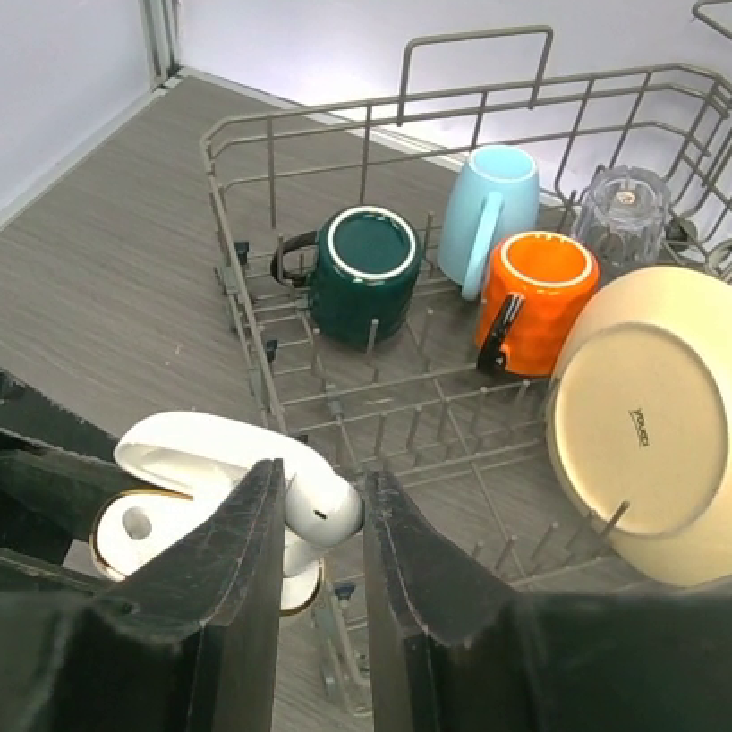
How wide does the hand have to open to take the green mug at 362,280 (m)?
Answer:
About 0.107 m
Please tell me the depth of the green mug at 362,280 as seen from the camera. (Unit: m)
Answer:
About 0.523 m
